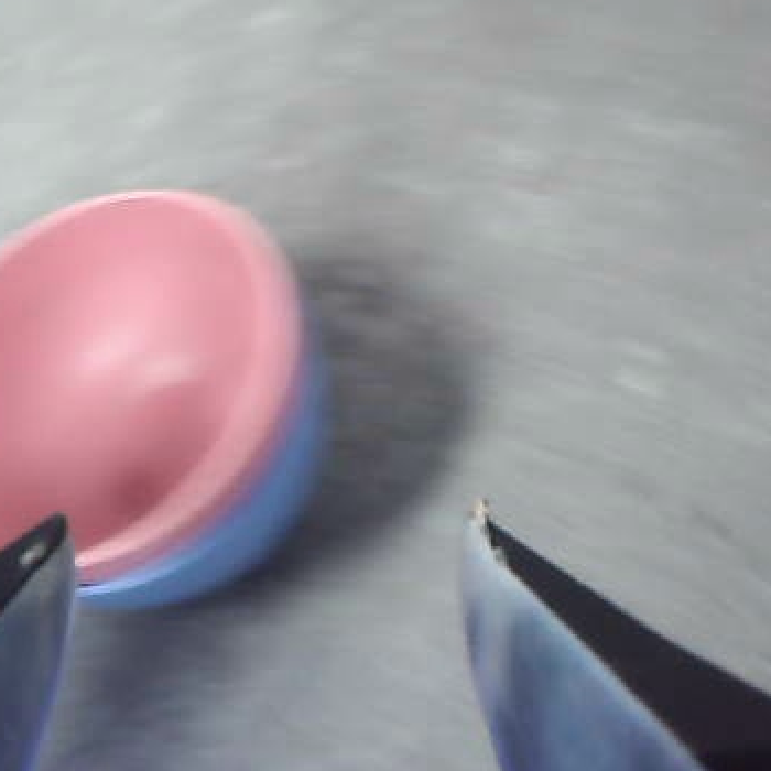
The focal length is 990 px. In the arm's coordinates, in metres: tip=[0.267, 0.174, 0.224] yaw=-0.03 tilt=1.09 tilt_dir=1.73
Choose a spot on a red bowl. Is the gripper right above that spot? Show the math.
Red bowl: pixel (106, 375)
Spot straight below the gripper: below the picture
Offset right in the picture ≈ -0.131 m
Offset up in the picture ≈ 0.187 m
Picture right, in the arm's axes = (cos(yaw), sin(yaw)) = (cos(-0.03), sin(-0.03)) = (1.000, -0.030)
Picture up, in the arm's axes = (-sin(yaw), cos(yaw)) = (0.030, 1.000)
Move = offset right · picture right + offset up · picture up = -0.131 · (1.000, -0.030) + 0.187 · (0.030, 1.000) = (-0.125, 0.191) m
Target = tip + move = (0.267, 0.174) + (-0.125, 0.191) = (0.142, 0.365) m
Distance to move = √((-0.125)² + 0.191²) = 0.228 m
Lined up (within 0.02 m)? 0.228 ≥ 0.02, so no
